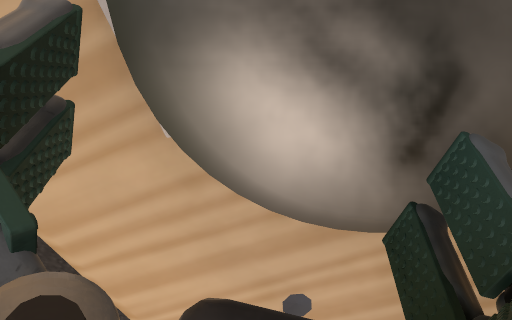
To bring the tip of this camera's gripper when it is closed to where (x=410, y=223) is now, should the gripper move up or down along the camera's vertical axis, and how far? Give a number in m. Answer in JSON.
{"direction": "down", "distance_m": 0.027}

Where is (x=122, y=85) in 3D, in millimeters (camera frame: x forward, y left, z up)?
(200, 62, 35)

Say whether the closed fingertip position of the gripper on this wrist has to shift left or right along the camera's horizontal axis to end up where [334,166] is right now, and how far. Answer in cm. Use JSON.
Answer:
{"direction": "right", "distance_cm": 2.9}

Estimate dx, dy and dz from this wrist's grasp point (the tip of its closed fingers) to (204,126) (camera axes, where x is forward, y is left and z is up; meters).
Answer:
(0.022, 0.019, 0.006)

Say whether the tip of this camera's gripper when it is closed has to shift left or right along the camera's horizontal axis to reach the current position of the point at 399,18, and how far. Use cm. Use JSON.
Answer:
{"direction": "right", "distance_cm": 4.2}

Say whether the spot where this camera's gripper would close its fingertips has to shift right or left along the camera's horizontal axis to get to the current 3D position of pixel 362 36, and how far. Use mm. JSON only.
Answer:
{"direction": "right", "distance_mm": 32}

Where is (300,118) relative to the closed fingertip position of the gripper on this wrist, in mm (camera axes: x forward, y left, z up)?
(14, -15, 9)

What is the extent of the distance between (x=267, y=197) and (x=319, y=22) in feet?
0.254

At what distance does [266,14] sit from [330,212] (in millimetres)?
87

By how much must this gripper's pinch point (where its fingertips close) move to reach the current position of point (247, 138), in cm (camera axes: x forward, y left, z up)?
(2.2, 0.3, 0.2)

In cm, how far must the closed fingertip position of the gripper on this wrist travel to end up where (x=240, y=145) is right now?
2.6

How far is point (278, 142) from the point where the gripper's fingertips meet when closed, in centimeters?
2.3

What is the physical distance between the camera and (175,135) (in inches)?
6.53

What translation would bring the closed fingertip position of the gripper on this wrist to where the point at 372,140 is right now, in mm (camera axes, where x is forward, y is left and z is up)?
(17, -41, 1)

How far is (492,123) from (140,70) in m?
0.122

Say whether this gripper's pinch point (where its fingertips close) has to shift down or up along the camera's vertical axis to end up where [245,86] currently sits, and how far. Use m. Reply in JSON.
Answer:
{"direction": "up", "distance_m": 0.019}

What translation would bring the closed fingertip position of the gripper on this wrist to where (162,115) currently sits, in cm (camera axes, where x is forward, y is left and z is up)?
(2.4, 3.5, 1.1)

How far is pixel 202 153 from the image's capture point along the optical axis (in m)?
0.168

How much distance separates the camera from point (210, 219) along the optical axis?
24.8cm

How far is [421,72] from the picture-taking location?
0.136 meters
